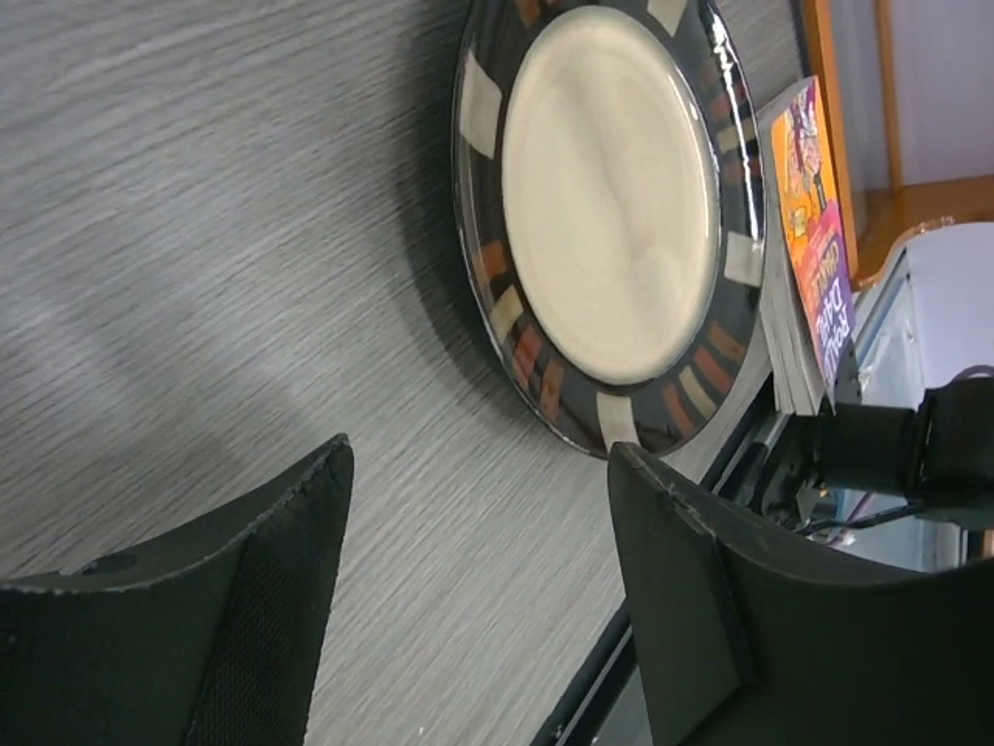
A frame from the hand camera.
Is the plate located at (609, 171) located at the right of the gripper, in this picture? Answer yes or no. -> Yes.
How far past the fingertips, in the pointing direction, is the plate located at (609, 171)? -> Approx. 15.7 cm.
